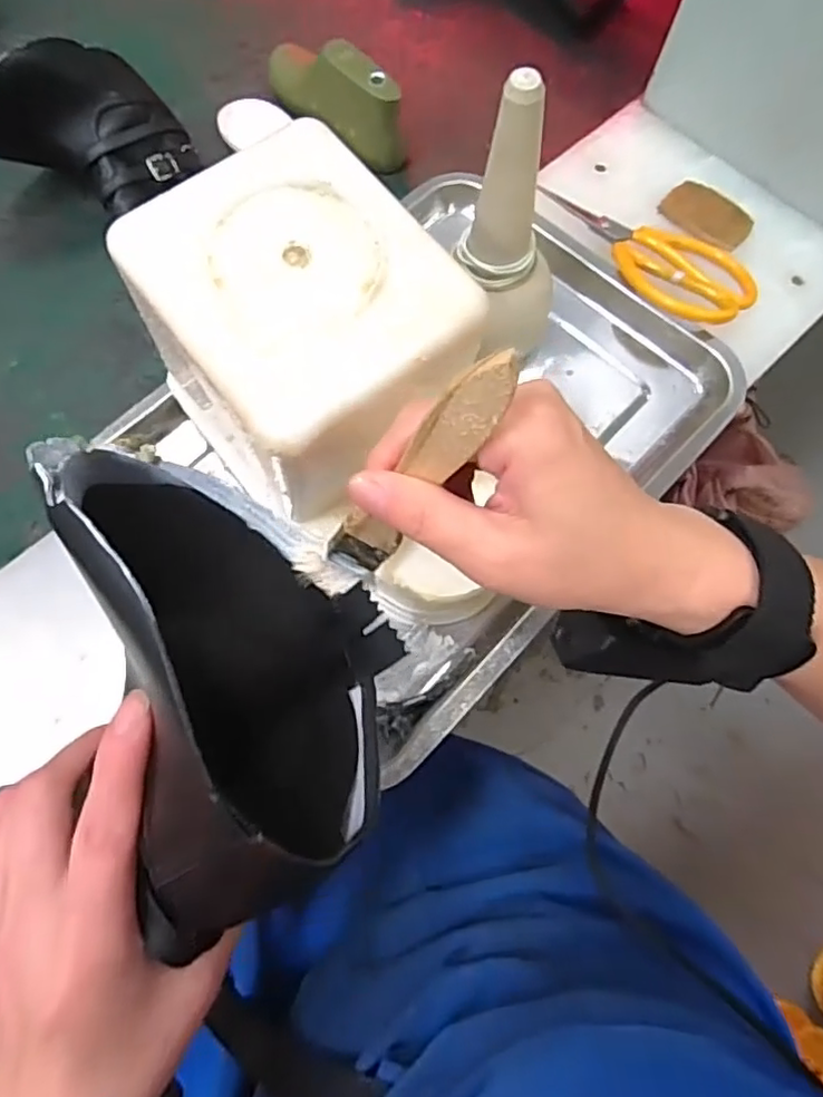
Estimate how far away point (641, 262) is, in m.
0.48
